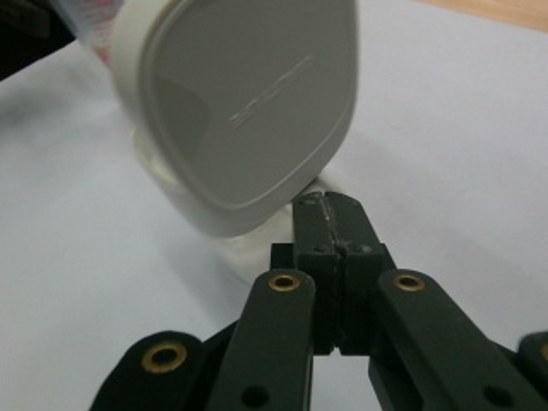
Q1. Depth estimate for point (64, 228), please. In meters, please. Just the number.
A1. 0.313

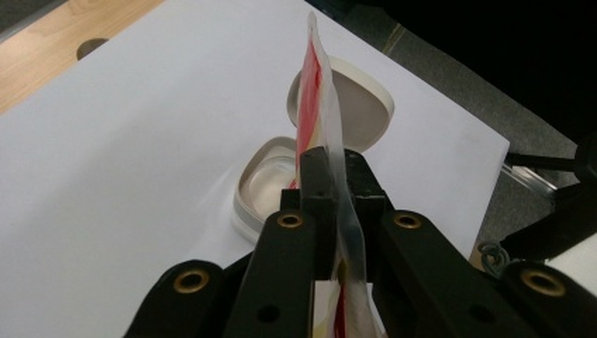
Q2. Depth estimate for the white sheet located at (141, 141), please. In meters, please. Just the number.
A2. 0.328

